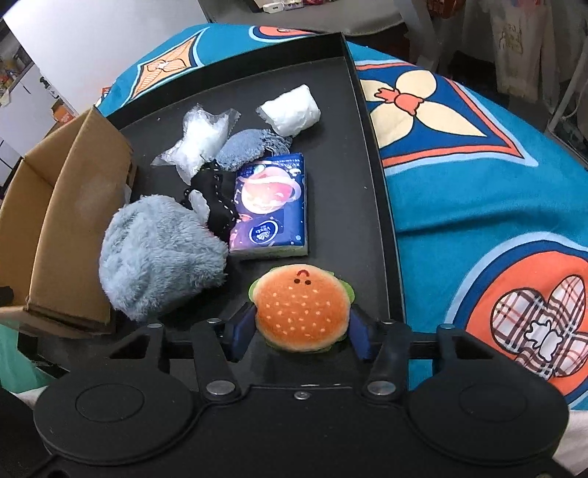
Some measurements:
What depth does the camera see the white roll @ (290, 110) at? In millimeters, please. 191 mm
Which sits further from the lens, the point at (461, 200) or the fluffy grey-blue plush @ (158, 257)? the point at (461, 200)
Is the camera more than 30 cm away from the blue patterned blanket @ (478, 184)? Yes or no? no
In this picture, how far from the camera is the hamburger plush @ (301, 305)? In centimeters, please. 11.8 cm
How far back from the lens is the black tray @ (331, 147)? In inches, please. 7.9 in
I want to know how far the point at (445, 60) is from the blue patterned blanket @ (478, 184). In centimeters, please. 52.0 cm
